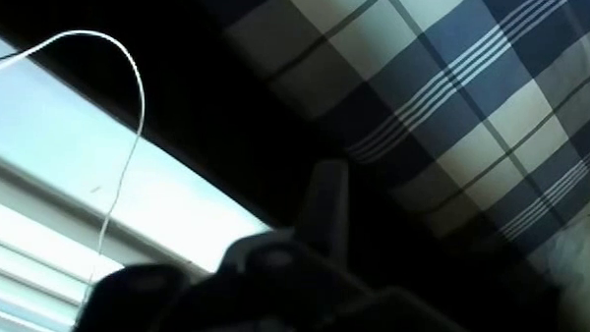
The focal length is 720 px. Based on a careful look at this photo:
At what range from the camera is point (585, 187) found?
1.03m

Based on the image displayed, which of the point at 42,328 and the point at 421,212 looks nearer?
the point at 42,328

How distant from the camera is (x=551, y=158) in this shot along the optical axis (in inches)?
37.82

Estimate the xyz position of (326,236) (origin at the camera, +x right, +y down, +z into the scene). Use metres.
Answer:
(0.006, 0.012, 0.128)

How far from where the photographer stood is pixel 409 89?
801 mm

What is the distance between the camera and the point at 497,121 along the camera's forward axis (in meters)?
0.87

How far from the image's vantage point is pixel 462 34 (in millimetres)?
769

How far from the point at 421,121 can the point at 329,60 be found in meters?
0.15

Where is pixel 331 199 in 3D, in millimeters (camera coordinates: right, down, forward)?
(7, 6, 138)

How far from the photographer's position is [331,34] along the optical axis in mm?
725

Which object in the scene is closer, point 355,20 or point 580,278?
point 355,20

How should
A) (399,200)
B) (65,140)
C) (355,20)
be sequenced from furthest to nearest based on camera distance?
(399,200) → (355,20) → (65,140)

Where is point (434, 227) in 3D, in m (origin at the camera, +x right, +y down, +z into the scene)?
(0.191, 0.084, 0.978)

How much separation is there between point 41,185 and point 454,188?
1.817 ft

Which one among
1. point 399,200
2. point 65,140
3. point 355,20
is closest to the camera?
point 65,140

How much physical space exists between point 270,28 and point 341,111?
0.14 m

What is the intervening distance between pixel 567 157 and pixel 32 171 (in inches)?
28.32

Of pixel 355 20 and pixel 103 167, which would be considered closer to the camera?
pixel 103 167

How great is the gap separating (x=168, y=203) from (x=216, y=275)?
1.412 feet

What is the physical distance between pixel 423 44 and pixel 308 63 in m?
0.13

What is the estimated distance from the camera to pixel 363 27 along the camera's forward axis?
28.58 inches

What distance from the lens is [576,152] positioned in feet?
3.19

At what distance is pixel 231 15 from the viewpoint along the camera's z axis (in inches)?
26.83
